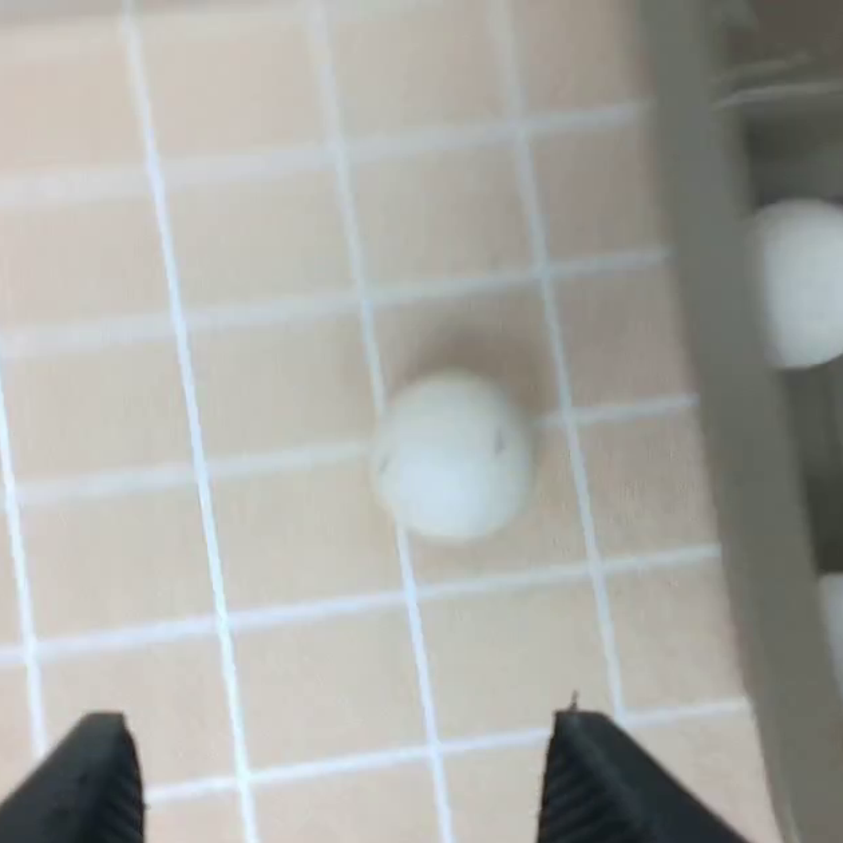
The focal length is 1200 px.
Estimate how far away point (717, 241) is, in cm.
22.6
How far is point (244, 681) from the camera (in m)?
0.300
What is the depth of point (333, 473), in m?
0.308
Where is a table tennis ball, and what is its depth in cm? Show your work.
Location: (816, 249)
Edges: (811, 199), (834, 357)
Size in the image = sqrt((834 - 811)^2 + (357 - 199)^2) = 160 px
True size: about 4.1 cm
Depth = focal length * true size / size in the image = 1200 * 4.1 / 160 = 30.8 cm
